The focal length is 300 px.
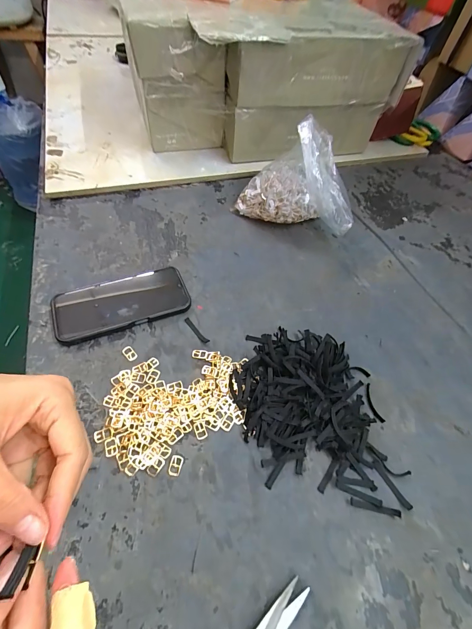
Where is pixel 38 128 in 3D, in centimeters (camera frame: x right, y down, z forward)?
(-83.2, -78.6, 127.2)

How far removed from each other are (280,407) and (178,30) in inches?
21.86

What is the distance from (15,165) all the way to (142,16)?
1.238 metres

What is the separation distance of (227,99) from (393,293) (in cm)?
43.3

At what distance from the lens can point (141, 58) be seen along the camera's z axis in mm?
462

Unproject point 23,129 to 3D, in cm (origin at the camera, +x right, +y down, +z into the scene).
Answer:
(-87.4, -76.1, 124.3)

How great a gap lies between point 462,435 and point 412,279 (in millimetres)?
237

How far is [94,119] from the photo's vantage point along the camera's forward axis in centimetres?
66.8

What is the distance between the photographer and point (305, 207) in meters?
0.498

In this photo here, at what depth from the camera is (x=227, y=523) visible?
0.277 m

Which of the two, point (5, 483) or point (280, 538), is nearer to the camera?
point (5, 483)

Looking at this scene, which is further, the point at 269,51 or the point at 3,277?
the point at 3,277

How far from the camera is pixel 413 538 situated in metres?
0.283

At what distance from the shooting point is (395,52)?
502 millimetres

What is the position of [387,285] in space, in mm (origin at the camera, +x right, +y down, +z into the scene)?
(235, -45, 468)

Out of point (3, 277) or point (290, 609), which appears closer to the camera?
point (290, 609)

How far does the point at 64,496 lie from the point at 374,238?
0.550 metres

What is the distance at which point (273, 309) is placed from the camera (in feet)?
1.369

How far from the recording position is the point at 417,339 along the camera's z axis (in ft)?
1.354

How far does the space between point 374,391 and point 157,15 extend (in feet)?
2.010

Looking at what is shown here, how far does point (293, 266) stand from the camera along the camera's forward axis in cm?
46.8

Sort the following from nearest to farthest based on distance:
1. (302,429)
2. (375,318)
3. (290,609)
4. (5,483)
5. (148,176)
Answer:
(5,483)
(290,609)
(302,429)
(375,318)
(148,176)

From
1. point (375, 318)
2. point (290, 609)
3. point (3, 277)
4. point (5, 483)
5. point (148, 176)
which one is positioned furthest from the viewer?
point (3, 277)
